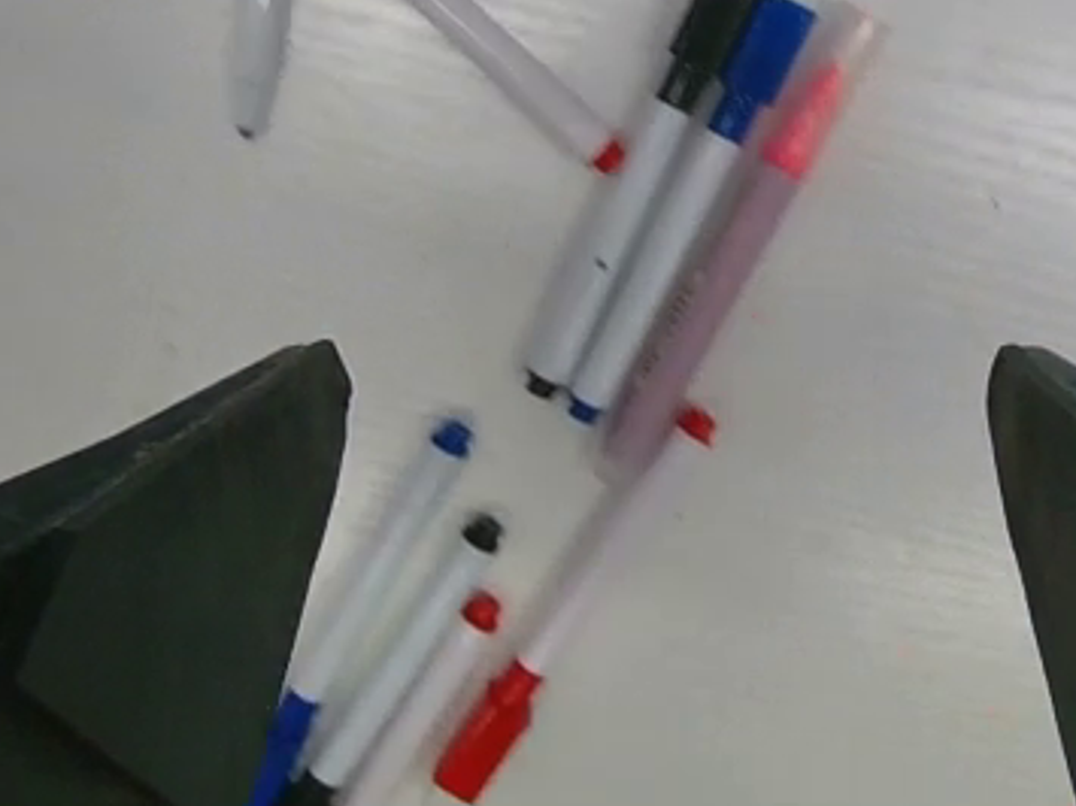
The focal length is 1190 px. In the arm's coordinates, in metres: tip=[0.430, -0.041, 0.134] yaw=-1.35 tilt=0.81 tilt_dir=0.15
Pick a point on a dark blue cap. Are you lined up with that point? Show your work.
Dark blue cap: at (780, 22)
Spot straight below the gripper: (645, 270)
Error right in the image ≈ 0.030 m
Error up in the image ≈ 0.054 m
Image right, in the arm's axes = (cos(yaw), sin(yaw)) = (cos(-1.35), sin(-1.35)) = (0.219, -0.976)
Image up, in the arm's axes = (-sin(yaw), cos(yaw)) = (0.976, 0.219)
Move = error right * image right + error up * image up = 0.030 * (0.219, -0.976) + 0.054 * (0.976, 0.219) = (0.059, -0.017) m
Goal = tip + move = (0.430, -0.041) + (0.059, -0.017) = (0.489, -0.058) m
Distance to move = sqrt(0.059^2 + (-0.017)^2) = 0.061 m
Lined up (within 0.02 m)? 0.061 >= 0.02, so no
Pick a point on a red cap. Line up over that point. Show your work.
Red cap: at (504, 713)
Spot straight below the gripper: (645, 270)
Error right in the image ≈ -0.033 m
Error up in the image ≈ -0.101 m
Image right, in the arm's axes = (cos(yaw), sin(yaw)) = (cos(-1.35), sin(-1.35)) = (0.219, -0.976)
Image up, in the arm's axes = (-sin(yaw), cos(yaw)) = (0.976, 0.219)
Move = error right * image right + error up * image up = -0.033 * (0.219, -0.976) + (-0.101) * (0.976, 0.219) = (-0.106, 0.010) m
Goal = tip + move = (0.430, -0.041) + (-0.106, 0.010) = (0.324, -0.031) m
Distance to move = sqrt((-0.106)^2 + 0.010^2) = 0.106 m
Already lined up (within 0.02 m)? 0.106 >= 0.02, so no
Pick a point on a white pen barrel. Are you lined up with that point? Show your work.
White pen barrel: at (592, 265)
Spot straight below the gripper: (645, 270)
Error right in the image ≈ -0.012 m
Error up in the image ≈ 0.002 m
Image right, in the arm's axes = (cos(yaw), sin(yaw)) = (cos(-1.35), sin(-1.35)) = (0.219, -0.976)
Image up, in the arm's axes = (-sin(yaw), cos(yaw)) = (0.976, 0.219)
Move = error right * image right + error up * image up = -0.012 * (0.219, -0.976) + 0.002 * (0.976, 0.219) = (-0.001, 0.012) m
Goal = tip + move = (0.430, -0.041) + (-0.001, 0.012) = (0.429, -0.029) m
Distance to move = sqrt((-0.001)^2 + 0.012^2) = 0.012 m
Lined up (within 0.02 m)? 0.012 < 0.02, so yes
